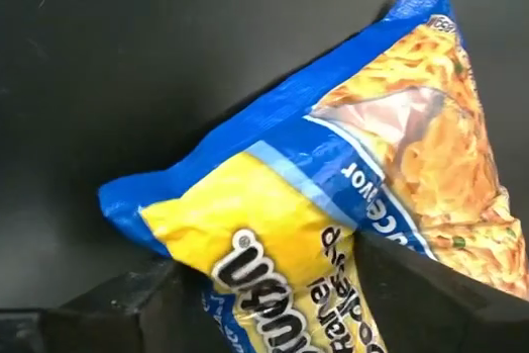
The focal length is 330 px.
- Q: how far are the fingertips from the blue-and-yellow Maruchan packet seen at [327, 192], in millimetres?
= 36
